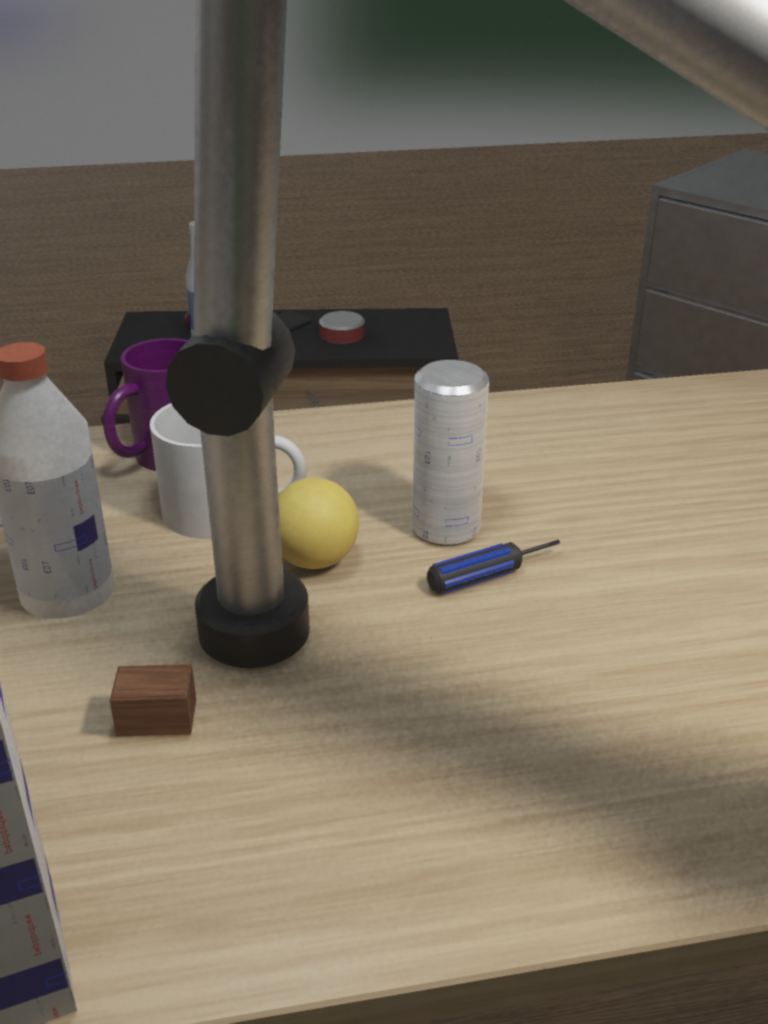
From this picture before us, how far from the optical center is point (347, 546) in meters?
0.766

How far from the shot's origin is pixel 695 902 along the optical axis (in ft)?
1.788

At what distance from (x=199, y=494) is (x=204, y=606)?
5.16 inches

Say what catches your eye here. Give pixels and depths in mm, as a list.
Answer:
- can [449,451]: 764 mm
- block [153,700]: 627 mm

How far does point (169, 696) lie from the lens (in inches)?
24.70

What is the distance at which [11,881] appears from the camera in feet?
1.435

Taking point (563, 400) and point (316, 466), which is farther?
point (563, 400)

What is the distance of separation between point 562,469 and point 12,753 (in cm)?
58.5

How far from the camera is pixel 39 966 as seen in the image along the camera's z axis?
0.469m

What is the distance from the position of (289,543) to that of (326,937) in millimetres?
297

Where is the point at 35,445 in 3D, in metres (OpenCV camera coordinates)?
(-0.219, -0.042, 0.670)

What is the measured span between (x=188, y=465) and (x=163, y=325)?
52.88 inches

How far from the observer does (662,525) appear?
2.749 feet

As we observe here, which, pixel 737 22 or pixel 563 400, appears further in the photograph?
pixel 563 400

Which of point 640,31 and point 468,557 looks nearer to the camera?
point 640,31

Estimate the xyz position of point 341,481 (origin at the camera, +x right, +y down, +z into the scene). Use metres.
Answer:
(-0.036, -0.026, 0.894)

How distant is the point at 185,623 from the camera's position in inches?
28.93

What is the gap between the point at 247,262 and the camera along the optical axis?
1.836ft
